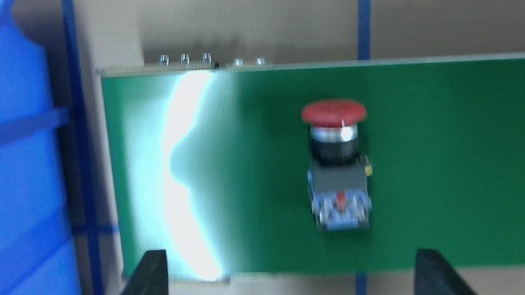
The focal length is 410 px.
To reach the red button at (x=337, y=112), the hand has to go right.
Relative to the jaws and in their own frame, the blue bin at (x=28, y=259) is eighteen centimetres left, six centimetres down and twelve centimetres forward.
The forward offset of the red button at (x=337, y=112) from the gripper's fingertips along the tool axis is eleven centimetres.
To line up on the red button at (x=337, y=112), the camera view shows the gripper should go up.
